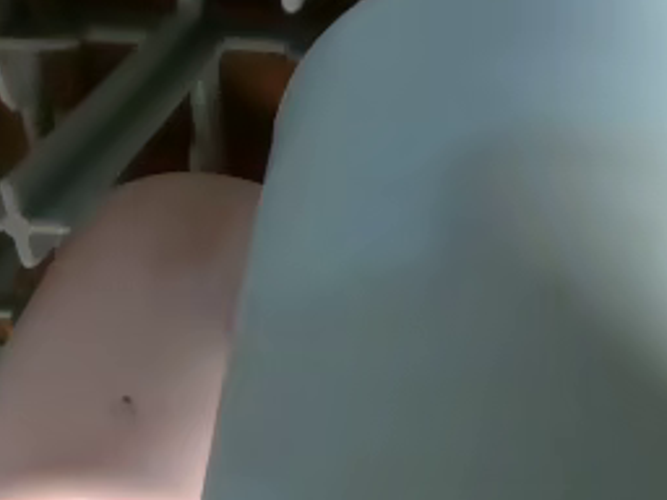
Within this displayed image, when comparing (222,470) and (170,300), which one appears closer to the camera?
(222,470)

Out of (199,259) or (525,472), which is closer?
(525,472)

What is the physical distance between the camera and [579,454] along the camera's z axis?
0.06 metres

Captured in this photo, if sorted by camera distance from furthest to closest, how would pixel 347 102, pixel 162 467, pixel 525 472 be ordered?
pixel 162 467 > pixel 347 102 > pixel 525 472

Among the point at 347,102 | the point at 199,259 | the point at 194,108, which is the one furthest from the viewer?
the point at 194,108

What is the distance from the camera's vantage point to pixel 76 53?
198 mm

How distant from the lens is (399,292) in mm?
73

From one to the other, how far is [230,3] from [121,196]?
4.8 centimetres

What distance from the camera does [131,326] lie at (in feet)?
0.49

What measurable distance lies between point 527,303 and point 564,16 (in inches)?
1.32

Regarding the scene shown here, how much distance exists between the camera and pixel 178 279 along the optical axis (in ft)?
0.51

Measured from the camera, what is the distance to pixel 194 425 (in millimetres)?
140

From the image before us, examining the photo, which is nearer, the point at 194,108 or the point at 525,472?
the point at 525,472

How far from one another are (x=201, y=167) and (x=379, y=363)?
139 mm

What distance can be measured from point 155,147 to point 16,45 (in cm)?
3.7

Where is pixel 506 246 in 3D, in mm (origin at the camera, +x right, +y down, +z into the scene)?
(15, 0, 72)

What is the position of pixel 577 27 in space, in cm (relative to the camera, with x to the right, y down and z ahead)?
(2.5, -2.3, 8.4)

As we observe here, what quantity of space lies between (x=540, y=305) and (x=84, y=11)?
155mm

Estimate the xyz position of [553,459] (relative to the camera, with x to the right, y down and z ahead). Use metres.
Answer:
(0.017, 0.016, 0.063)

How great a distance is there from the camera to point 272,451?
75 mm

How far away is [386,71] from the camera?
0.09 metres

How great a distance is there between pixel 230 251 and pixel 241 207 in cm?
1.2

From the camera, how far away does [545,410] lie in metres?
0.07
